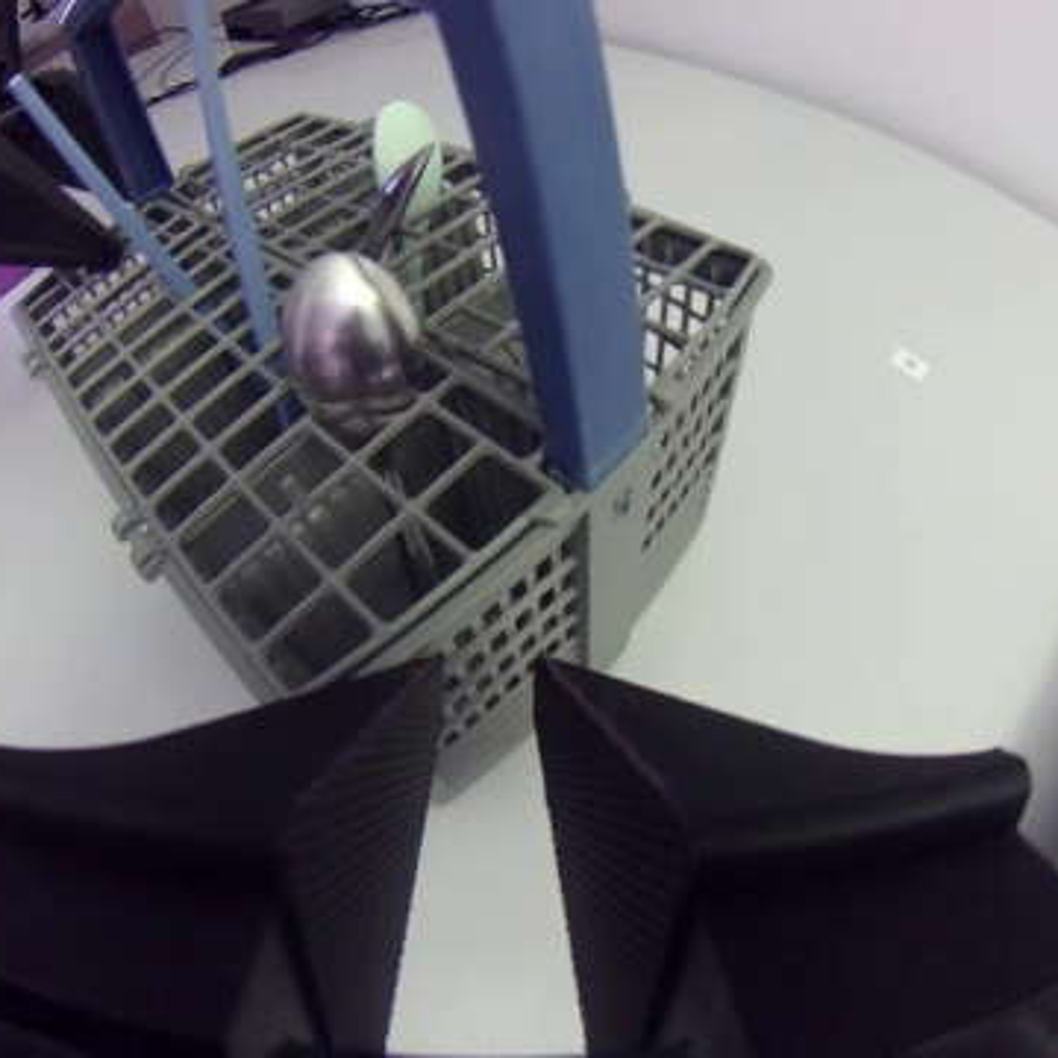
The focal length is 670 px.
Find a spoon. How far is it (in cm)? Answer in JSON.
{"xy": [357, 318], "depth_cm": 12.3}
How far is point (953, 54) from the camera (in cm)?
32.9
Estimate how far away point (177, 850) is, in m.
0.04
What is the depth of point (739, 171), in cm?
39.0
